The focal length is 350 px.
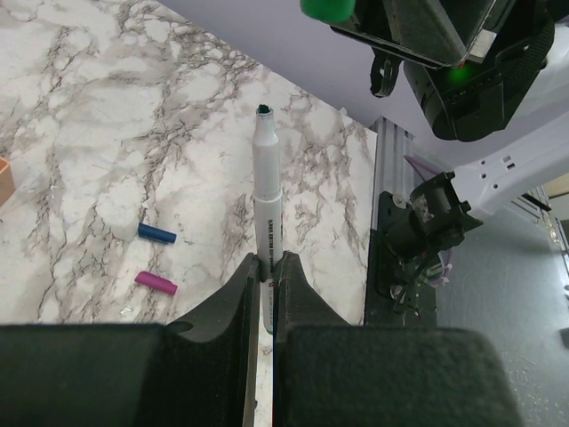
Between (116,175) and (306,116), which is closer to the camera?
(116,175)

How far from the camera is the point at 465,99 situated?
0.728ft

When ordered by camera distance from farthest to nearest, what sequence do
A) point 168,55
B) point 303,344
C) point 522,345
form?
point 522,345 → point 168,55 → point 303,344

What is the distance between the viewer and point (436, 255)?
54.6 cm

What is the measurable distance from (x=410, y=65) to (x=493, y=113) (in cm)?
7.3

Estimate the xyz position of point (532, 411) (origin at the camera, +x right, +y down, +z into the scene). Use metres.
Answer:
(0.368, 0.291, 0.520)

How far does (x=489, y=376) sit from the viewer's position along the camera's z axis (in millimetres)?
32

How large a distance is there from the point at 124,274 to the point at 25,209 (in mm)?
113

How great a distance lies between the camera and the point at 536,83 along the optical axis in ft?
0.764

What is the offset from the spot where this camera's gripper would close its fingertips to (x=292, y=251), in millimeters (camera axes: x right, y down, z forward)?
(14, 25, 314)

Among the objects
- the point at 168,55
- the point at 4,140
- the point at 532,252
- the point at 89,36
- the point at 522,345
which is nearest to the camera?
the point at 4,140

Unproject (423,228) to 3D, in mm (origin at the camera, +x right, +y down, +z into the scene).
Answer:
(182, 13, 465)

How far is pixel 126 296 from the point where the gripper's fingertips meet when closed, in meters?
0.252

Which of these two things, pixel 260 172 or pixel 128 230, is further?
pixel 128 230

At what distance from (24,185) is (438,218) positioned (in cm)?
47.0

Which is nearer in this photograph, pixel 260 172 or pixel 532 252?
pixel 260 172

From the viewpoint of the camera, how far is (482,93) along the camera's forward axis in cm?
21.8

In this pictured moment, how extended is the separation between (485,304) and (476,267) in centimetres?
7.1

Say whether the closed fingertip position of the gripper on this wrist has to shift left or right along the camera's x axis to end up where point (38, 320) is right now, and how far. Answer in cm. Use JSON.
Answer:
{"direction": "left", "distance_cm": 20.9}

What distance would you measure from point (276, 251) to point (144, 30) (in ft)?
1.825

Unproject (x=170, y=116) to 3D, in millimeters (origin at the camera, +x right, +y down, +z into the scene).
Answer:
(-162, -139, 478)

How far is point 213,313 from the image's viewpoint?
0.274 feet

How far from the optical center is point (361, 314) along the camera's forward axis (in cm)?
46.5

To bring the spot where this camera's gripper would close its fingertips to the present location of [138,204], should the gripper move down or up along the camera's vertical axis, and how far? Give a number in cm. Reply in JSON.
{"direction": "up", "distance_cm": 3.4}

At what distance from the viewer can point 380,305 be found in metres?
0.486

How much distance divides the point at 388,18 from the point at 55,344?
10.7 cm

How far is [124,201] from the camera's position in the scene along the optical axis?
388 millimetres
